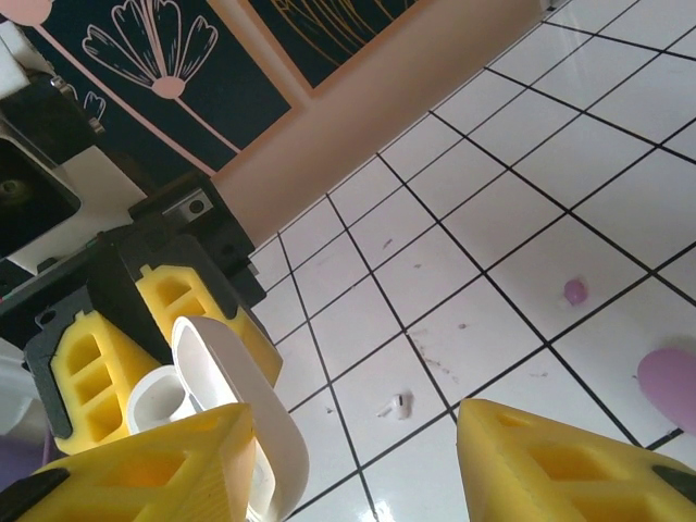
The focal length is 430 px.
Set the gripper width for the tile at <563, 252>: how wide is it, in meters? 0.094
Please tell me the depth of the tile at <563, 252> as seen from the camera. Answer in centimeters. 39.7
